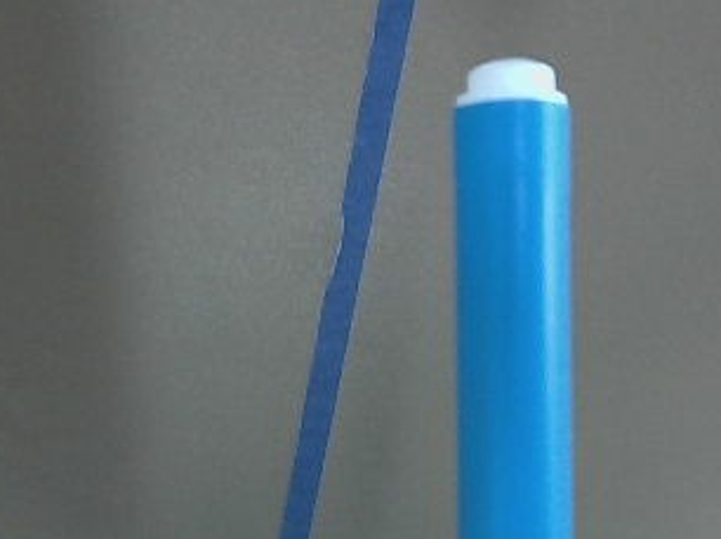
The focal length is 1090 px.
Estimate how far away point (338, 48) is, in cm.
30.7
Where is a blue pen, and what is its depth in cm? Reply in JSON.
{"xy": [514, 436], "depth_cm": 12.4}
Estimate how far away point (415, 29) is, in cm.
30.6
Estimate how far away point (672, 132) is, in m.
0.323
